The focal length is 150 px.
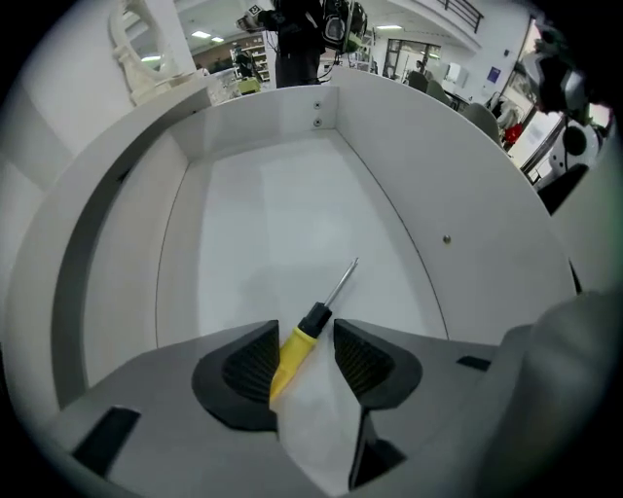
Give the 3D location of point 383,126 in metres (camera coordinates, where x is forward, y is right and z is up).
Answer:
(0.122, 0.077, 0.132)

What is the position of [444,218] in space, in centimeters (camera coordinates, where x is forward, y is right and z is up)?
(9.3, 10.7, 2.5)

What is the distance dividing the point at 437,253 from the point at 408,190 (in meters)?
0.067

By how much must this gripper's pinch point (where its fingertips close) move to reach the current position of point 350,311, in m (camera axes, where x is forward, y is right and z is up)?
(0.002, 0.024, 0.002)

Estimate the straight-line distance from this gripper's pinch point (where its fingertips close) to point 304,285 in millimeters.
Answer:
29

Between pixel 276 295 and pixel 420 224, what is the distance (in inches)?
5.81

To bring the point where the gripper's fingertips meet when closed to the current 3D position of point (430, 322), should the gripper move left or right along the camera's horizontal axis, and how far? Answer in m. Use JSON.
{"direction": "right", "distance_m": 0.101}

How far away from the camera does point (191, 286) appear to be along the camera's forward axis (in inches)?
4.66

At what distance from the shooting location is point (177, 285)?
116 mm

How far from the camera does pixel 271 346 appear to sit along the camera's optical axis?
92 millimetres

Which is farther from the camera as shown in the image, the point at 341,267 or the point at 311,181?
the point at 311,181

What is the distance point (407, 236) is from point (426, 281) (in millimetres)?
50

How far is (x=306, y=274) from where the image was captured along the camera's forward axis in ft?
0.410

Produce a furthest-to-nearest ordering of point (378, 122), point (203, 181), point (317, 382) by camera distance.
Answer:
point (203, 181) > point (378, 122) > point (317, 382)

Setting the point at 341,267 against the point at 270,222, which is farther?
the point at 270,222

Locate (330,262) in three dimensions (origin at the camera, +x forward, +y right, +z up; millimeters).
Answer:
(129, 17, -12)

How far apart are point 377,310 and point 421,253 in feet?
0.244

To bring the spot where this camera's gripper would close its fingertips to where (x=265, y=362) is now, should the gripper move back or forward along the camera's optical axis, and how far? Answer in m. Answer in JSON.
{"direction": "back", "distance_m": 0.025}

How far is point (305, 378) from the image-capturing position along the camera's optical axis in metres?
0.091

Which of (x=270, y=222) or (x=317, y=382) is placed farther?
(x=270, y=222)

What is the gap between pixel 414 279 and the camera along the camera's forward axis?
0.120 meters

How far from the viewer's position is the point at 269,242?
5.42 inches

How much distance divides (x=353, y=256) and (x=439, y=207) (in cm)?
8.5

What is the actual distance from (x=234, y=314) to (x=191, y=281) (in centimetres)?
5.9

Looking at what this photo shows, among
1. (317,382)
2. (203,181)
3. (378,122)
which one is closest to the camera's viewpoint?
(317,382)

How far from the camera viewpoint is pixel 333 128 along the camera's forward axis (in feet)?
0.727

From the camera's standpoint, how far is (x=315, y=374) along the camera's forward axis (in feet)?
0.303
